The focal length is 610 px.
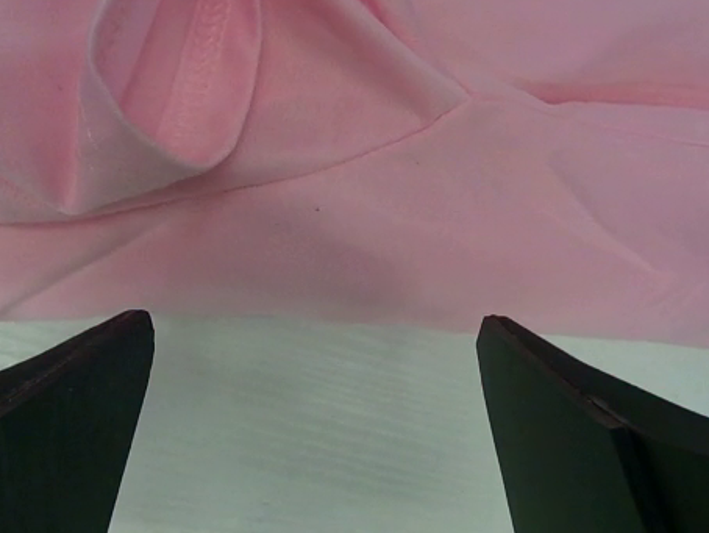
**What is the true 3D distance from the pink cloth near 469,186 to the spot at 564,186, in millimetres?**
37

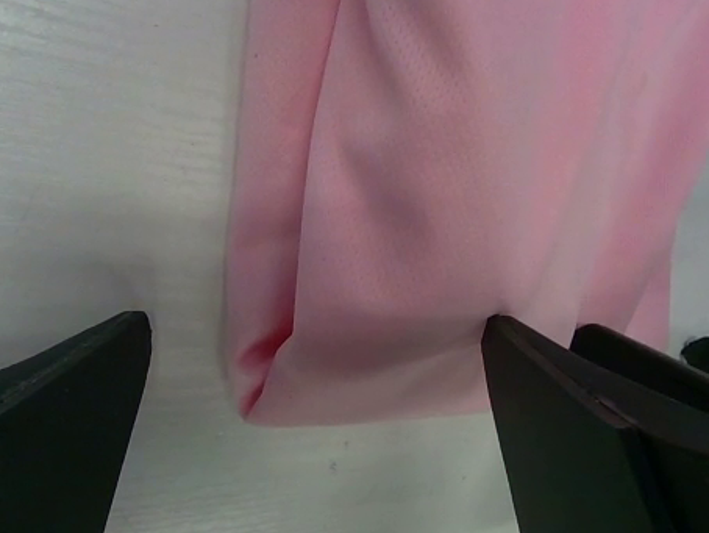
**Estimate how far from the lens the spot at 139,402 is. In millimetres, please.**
143

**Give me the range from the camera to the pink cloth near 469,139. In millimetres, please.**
126

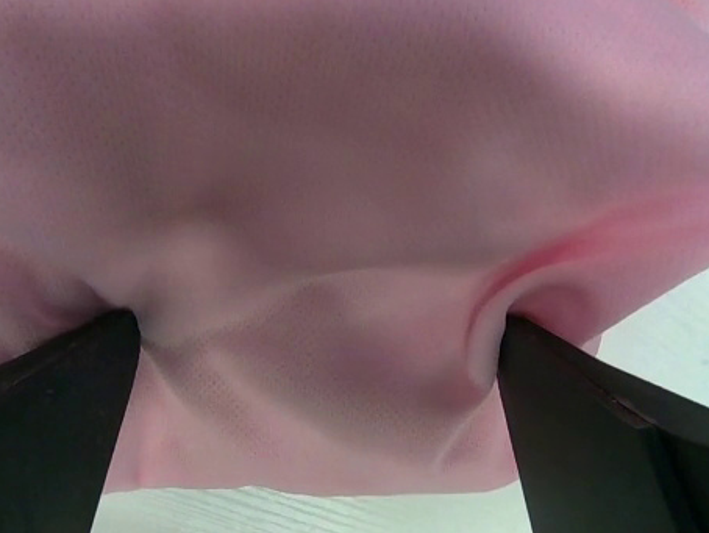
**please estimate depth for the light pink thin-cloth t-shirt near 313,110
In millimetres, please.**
109

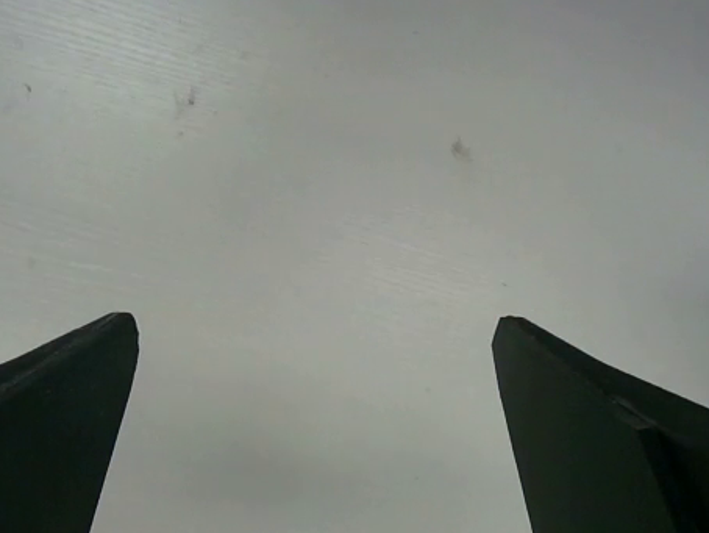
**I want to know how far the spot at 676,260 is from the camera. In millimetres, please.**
516

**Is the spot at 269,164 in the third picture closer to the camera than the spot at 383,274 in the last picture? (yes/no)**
Yes

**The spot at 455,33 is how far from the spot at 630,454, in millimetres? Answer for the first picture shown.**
156

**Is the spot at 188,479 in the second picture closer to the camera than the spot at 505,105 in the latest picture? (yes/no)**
Yes

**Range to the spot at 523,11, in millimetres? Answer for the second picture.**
133

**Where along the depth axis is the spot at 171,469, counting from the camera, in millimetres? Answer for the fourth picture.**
404

